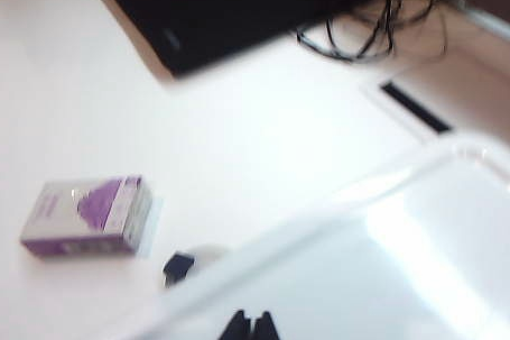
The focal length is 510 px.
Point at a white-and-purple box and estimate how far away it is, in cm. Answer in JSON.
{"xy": [80, 217], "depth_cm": 35.9}
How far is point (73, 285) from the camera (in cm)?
35.2
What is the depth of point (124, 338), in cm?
31.8
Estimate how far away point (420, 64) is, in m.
0.49
